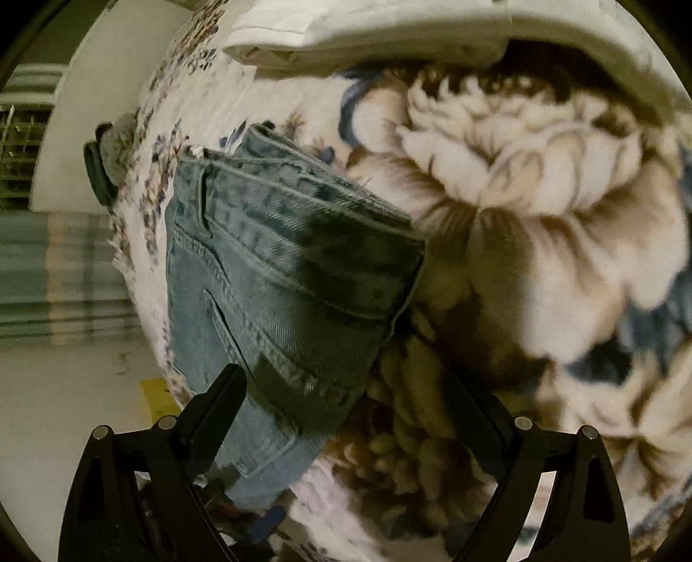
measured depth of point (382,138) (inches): 5.1
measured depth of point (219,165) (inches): 5.2
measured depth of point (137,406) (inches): 39.3
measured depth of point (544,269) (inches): 3.4
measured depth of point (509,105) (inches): 3.3
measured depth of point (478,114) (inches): 3.8
